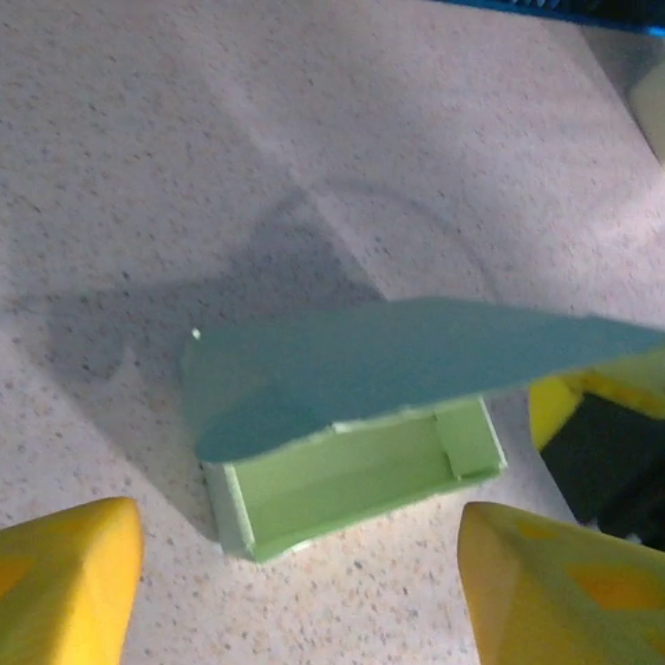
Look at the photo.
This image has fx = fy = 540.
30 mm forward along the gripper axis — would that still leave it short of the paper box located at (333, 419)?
yes
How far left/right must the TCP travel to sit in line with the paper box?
To be in line with the paper box, the fingertips should slide 9 mm to the right.
